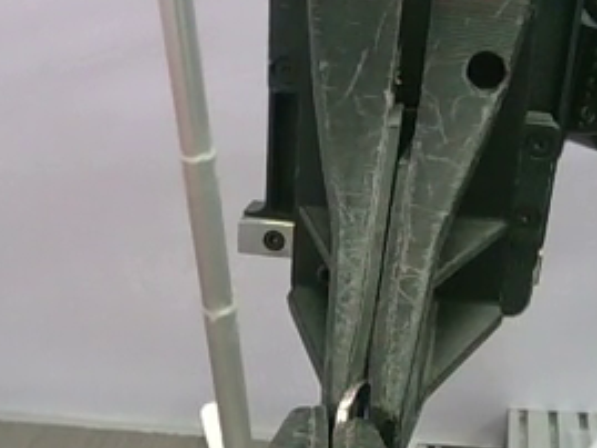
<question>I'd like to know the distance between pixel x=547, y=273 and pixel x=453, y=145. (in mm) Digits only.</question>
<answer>650</answer>
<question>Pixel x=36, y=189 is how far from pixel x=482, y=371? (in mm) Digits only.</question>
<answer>466</answer>
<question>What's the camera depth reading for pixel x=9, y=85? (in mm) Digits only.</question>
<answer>803</answer>
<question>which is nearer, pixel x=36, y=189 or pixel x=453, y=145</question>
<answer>pixel x=453, y=145</answer>
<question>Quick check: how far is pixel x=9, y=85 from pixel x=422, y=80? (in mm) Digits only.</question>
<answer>695</answer>
